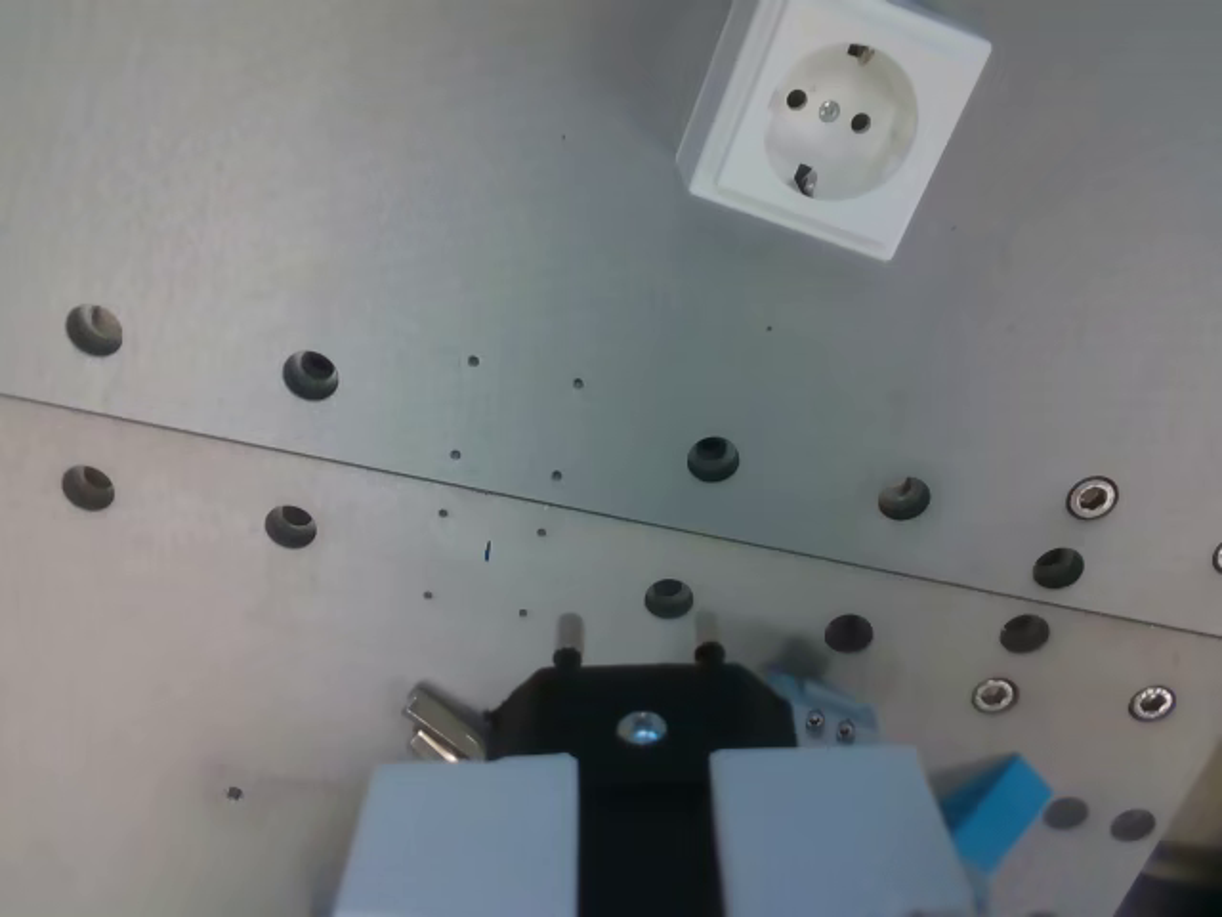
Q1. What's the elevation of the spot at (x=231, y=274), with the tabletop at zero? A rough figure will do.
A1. 0 mm

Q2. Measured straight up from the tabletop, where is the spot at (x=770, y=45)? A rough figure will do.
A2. 52 mm

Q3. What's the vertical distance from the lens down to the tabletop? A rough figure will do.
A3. 362 mm

